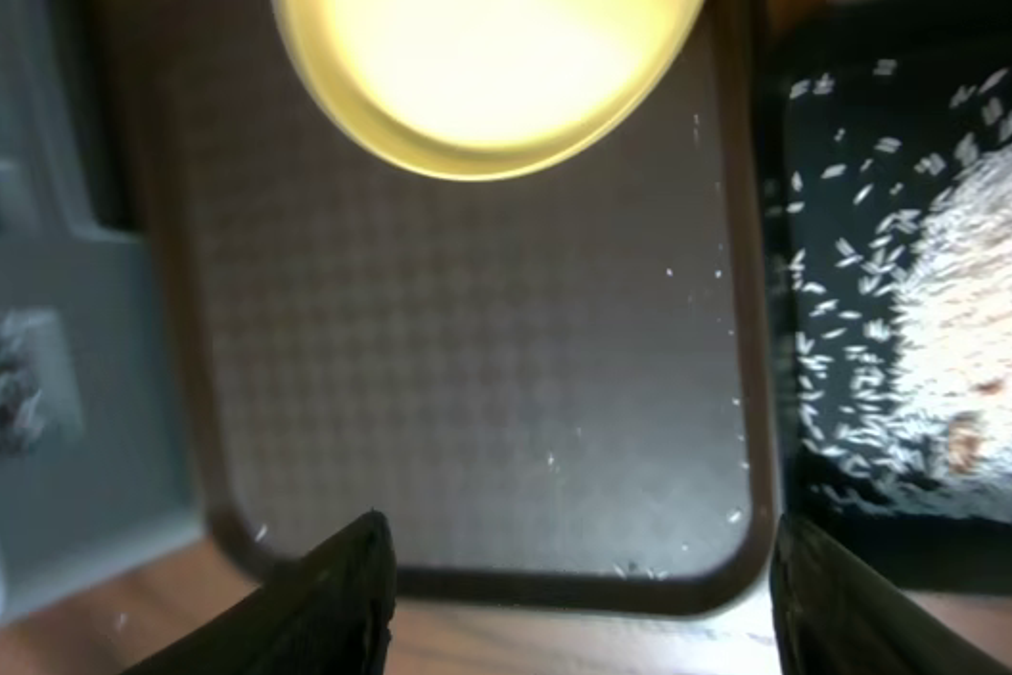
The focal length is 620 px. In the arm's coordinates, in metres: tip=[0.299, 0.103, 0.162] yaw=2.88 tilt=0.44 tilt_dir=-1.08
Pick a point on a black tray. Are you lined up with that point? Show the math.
Black tray: pixel (953, 39)
Spot straight below the gripper: (702, 385)
Gap right in the image ≈ 0.082 m
Gap up in the image ≈ 0.124 m
Image right, in the arm's axes = (cos(yaw), sin(yaw)) = (cos(2.88), sin(2.88)) = (-0.966, 0.259)
Image up, in the arm's axes = (-sin(yaw), cos(yaw)) = (-0.259, -0.966)
Move = gap right × image right + gap up × image up = 0.082 × (-0.966, 0.259) + 0.124 × (-0.259, -0.966) = (-0.111, -0.099) m
New position = tip + move = (0.299, 0.103) + (-0.111, -0.099) = (0.188, 0.004) m
Distance to move = √((-0.111)² + (-0.099)²) = 0.149 m
Lined up (within 0.02 m)? 0.149 ≥ 0.02, so no
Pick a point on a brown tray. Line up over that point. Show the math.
Brown tray: pixel (476, 355)
Spot straight below the gripper: (702, 385)
Gap right in the image ≈ -0.101 m
Gap up in the image ≈ 0.008 m
Image right, in the arm's axes = (cos(yaw), sin(yaw)) = (cos(2.88), sin(2.88)) = (-0.966, 0.259)
Image up, in the arm's axes = (-sin(yaw), cos(yaw)) = (-0.259, -0.966)
Move = gap right × image right + gap up × image up = -0.101 × (-0.966, 0.259) + 0.008 × (-0.259, -0.966) = (0.095, -0.034) m
New position = tip + move = (0.299, 0.103) + (0.095, -0.034) = (0.394, 0.069) m
Distance to move = √(0.095² + (-0.034)²) = 0.101 m
Lined up already (within 0.02 m)? 0.101 ≥ 0.02, so no
